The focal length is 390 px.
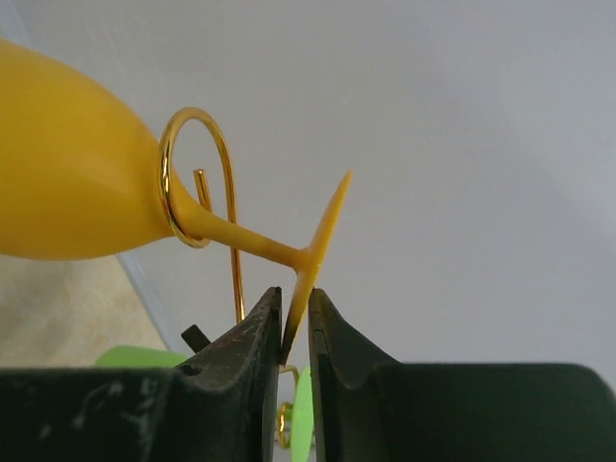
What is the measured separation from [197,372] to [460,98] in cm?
33.1

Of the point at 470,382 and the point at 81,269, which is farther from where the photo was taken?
the point at 81,269

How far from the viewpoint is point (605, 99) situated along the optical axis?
0.305m

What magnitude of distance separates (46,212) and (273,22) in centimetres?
27.2

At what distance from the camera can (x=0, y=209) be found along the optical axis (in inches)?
4.60

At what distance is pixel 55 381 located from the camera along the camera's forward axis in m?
0.032

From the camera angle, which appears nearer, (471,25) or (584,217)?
(471,25)

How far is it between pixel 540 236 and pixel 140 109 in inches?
16.77

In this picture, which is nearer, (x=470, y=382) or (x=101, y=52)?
(x=470, y=382)

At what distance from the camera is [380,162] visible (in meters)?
0.378

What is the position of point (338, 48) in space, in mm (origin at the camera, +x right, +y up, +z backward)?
(26, 154, -328)

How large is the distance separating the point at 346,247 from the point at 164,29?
28.5cm

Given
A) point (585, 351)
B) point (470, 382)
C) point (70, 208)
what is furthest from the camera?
point (585, 351)

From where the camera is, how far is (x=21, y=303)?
367 mm

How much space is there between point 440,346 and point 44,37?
0.563m

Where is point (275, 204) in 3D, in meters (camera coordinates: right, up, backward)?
(-0.036, 0.030, -0.434)

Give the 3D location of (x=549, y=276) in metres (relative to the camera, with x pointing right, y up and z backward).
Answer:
(0.254, -0.048, -0.406)

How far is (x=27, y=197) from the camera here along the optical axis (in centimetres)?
11.7

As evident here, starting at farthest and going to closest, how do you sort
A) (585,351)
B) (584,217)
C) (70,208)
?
(585,351) → (584,217) → (70,208)

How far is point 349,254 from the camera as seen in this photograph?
0.452m

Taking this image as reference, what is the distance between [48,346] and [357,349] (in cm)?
42.9

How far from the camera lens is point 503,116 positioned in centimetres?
32.9

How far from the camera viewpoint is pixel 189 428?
1.64 inches
